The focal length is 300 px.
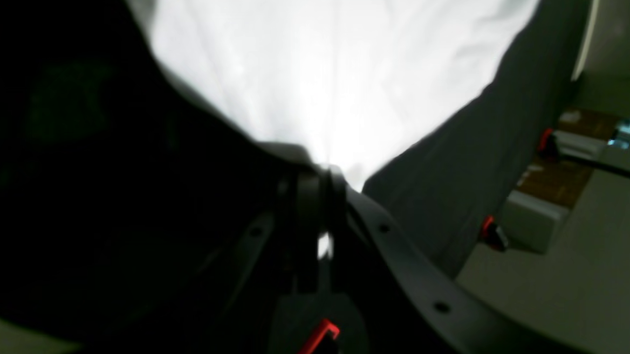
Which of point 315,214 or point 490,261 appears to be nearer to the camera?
point 315,214

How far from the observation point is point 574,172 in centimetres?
158.3

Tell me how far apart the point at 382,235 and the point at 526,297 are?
1.972 meters

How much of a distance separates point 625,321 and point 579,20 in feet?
5.407

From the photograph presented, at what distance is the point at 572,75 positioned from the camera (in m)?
0.587

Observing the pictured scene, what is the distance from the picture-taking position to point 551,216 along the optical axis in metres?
1.508

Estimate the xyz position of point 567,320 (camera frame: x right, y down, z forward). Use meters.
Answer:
(1.252, 0.715, 1.415)

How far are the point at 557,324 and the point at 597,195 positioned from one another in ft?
2.695

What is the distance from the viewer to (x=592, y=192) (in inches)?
67.52

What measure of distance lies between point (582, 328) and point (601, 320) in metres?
0.098

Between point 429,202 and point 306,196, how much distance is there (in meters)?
0.251

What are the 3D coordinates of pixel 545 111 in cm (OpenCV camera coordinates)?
(42.4, -12.0, 53.8)

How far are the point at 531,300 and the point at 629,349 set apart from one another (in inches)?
15.72

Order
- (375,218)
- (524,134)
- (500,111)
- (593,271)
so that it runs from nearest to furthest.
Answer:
(375,218)
(500,111)
(524,134)
(593,271)

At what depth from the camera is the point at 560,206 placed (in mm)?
1514

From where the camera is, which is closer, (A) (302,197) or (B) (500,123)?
(A) (302,197)

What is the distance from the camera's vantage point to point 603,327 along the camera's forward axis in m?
1.345

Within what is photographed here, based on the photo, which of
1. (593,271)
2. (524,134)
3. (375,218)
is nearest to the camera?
(375,218)

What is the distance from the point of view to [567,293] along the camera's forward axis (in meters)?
1.494

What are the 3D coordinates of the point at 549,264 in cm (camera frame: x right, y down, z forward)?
(132.0, 49.4, 161.8)

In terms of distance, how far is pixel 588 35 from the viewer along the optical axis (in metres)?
0.557

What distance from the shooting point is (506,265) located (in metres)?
1.726

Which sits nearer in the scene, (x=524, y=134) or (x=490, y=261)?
(x=524, y=134)
